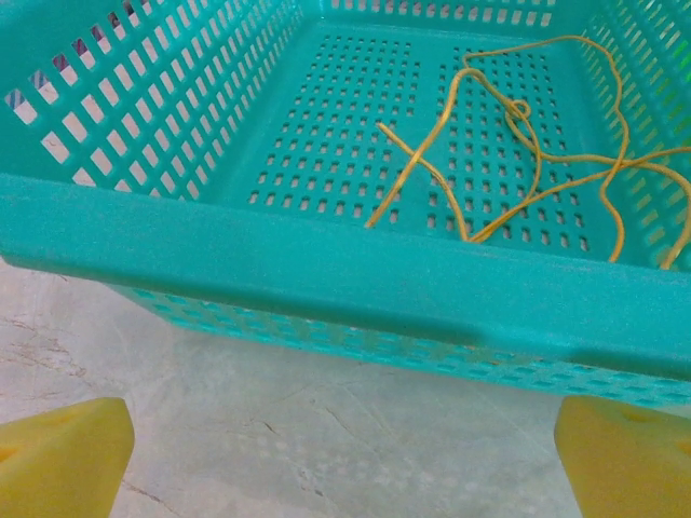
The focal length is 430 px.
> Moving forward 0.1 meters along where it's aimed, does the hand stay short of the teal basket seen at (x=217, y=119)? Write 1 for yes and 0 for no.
1
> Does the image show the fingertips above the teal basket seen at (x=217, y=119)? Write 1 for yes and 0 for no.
0
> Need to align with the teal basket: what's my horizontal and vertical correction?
0.066 meters to the left and 0.041 meters up
